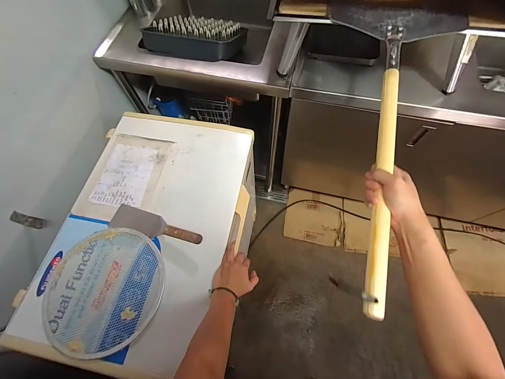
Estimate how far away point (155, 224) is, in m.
0.647
